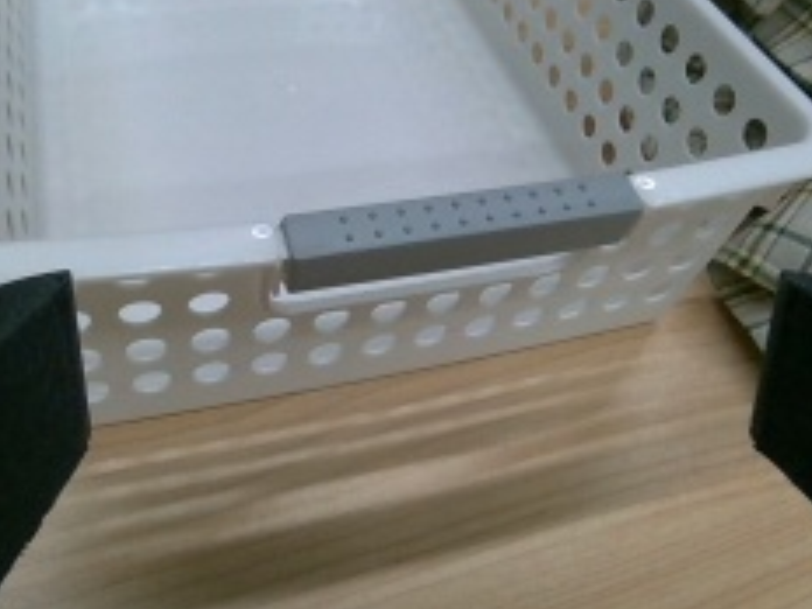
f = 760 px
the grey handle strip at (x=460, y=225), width 14 mm wide.
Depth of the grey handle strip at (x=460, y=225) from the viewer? The grey handle strip at (x=460, y=225) sits about 153 mm away.
